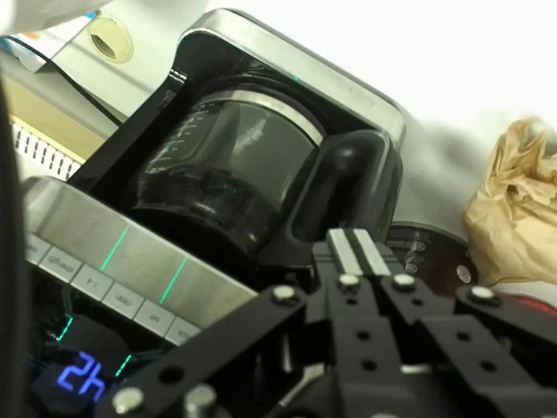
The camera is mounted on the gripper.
### How far is pixel column 54, row 225 from where the picture was taken?
~21.8 centimetres.

### i need the depth for pixel column 532, row 21
~32.1 centimetres.

### Estimate depth: pixel column 145, row 334.
~20.8 centimetres.

### Who's farther from the camera here, pixel column 199, row 171 or pixel column 413, row 26?
Pixel column 413, row 26.

### How far is pixel column 532, row 21 located from pixel column 145, row 334?
~32.1 centimetres.

### How far is pixel column 517, row 158 from me, looking through this camera?
~33.2 centimetres.

### Pixel column 469, row 214 is how far from the camera?
~37.6 centimetres.

